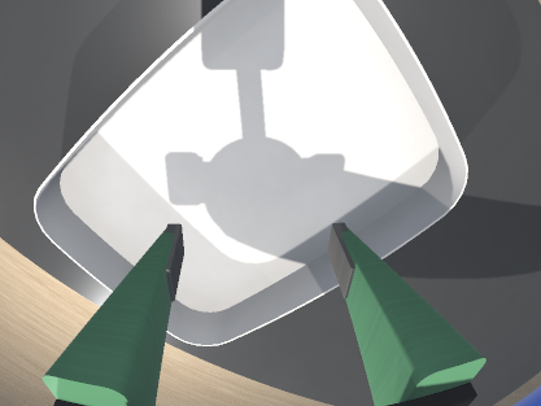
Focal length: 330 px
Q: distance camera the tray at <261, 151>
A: ~9.8 in
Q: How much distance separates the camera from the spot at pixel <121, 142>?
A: ~9.3 in
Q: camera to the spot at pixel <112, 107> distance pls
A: ~7.1 in
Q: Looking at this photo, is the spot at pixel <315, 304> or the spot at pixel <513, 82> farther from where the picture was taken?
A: the spot at pixel <315, 304>
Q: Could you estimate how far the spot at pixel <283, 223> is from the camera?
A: ~11.2 in
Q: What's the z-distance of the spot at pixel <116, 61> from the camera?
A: ~8.2 in
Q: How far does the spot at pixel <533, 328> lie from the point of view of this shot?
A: ~18.5 in
